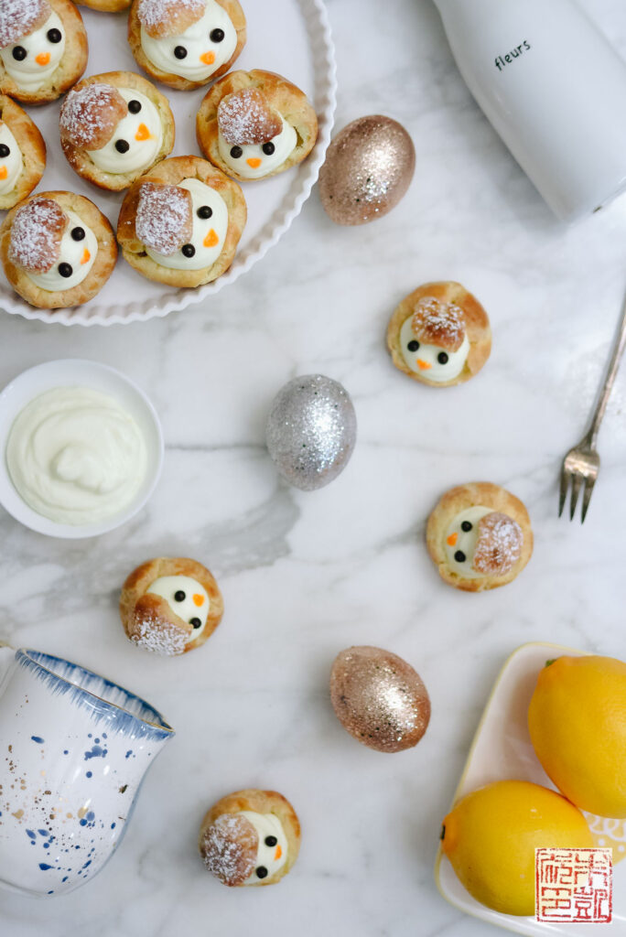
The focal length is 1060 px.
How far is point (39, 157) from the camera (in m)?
0.485
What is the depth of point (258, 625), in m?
0.554
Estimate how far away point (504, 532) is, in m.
0.514
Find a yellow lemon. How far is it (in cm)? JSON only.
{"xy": [509, 841], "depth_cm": 48.8}
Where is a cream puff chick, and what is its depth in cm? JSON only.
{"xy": [182, 222], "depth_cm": 46.7}
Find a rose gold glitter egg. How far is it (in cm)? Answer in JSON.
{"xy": [366, 169], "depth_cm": 50.5}
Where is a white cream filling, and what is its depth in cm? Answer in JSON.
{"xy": [76, 455], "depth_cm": 49.9}
